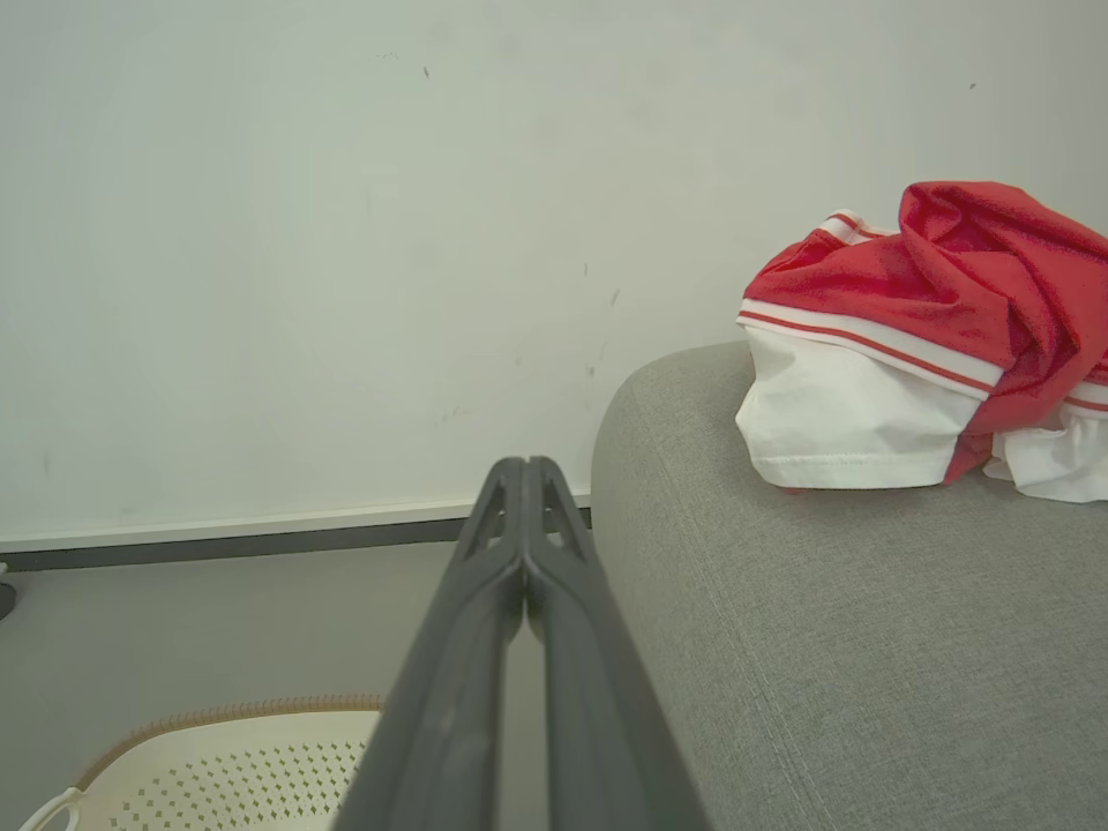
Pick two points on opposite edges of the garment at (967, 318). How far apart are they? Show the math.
Physical span ≈ 15.4 cm
Endpoints: (957, 475), (977, 182)
Apparent span = √((977 - 957)² + (475 - 182)²) = 294 px
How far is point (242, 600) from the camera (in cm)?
77.0
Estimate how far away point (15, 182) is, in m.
0.574
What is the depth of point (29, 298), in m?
0.638
